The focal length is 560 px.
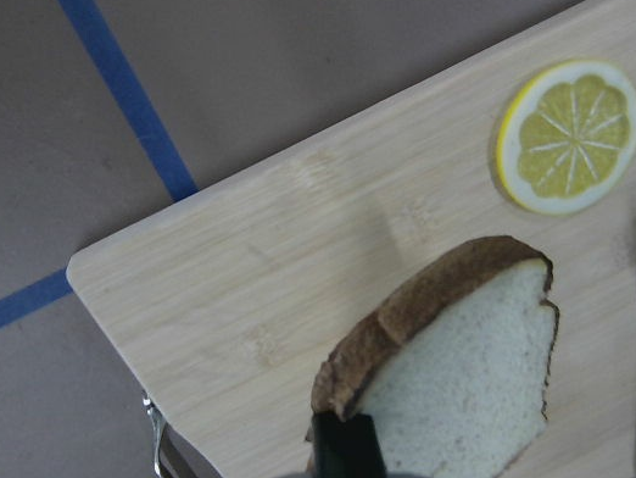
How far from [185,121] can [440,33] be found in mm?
98

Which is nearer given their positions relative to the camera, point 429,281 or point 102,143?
point 429,281

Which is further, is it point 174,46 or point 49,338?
point 49,338

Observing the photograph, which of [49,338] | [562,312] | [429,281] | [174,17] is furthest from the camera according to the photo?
[562,312]

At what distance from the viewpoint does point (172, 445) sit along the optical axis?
24.4cm

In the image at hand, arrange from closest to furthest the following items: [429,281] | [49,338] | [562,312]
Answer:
1. [429,281]
2. [49,338]
3. [562,312]

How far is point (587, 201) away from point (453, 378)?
0.361ft

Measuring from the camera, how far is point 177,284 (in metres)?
0.203

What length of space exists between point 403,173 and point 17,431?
185 millimetres

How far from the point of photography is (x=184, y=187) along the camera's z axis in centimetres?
20.6

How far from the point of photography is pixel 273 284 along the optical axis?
0.212 m

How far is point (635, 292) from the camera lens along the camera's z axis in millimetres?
255

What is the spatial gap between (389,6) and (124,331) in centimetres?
15.1

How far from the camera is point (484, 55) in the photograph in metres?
0.205

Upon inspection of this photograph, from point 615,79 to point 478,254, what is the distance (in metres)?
0.102

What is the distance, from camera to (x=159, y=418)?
23.2 centimetres

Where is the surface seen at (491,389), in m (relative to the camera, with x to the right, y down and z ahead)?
(0.051, 0.045, 0.168)

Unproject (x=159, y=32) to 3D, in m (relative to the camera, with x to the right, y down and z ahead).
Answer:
(-0.053, -0.069, 0.186)

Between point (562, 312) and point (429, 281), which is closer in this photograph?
point (429, 281)

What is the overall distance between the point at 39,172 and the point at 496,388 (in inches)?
6.53

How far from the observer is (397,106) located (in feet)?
0.656

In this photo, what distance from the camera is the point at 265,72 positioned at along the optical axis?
19.8 cm

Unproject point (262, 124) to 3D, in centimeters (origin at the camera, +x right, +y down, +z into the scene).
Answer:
(-2.0, -4.1, 20.5)
